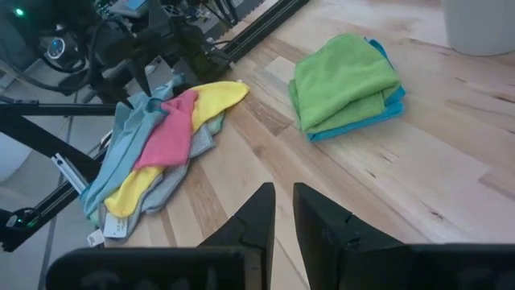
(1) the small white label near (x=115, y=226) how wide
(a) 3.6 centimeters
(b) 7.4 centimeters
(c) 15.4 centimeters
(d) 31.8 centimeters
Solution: (a) 3.6 centimeters
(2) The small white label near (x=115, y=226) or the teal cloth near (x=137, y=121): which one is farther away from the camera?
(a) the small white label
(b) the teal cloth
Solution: (b) the teal cloth
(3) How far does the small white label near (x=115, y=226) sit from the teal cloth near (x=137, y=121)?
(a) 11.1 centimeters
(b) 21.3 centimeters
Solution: (b) 21.3 centimeters
